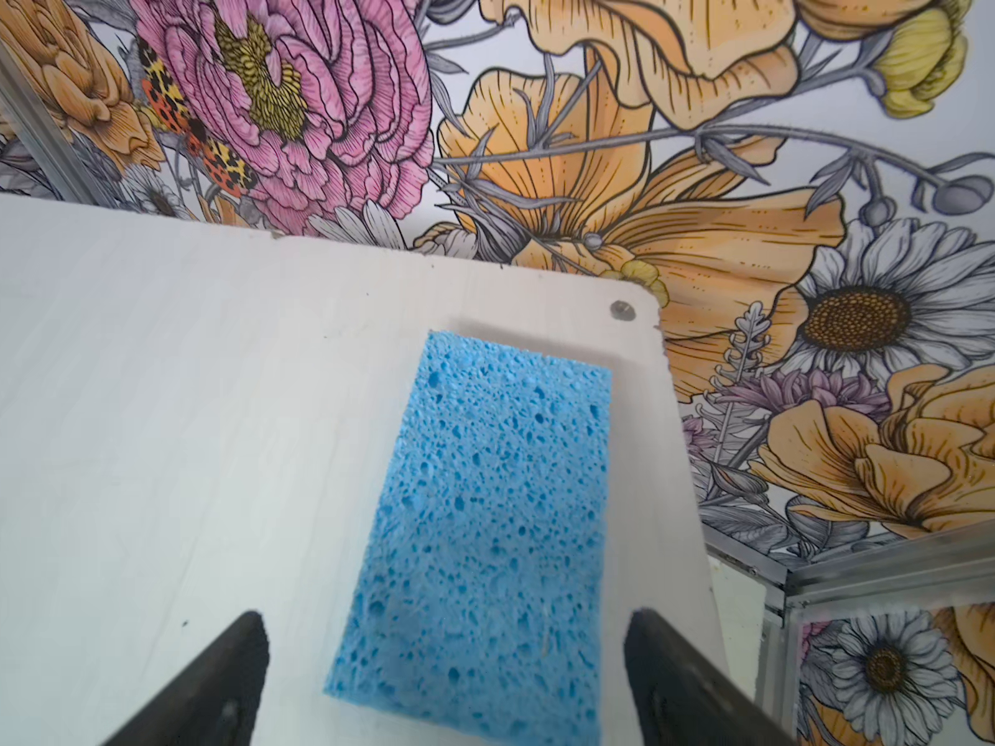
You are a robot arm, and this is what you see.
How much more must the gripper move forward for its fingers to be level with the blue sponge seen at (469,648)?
approx. 0.013 meters

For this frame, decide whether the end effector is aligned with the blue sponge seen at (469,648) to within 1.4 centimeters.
no

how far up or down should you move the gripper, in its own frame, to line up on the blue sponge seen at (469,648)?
down: 0.025 meters

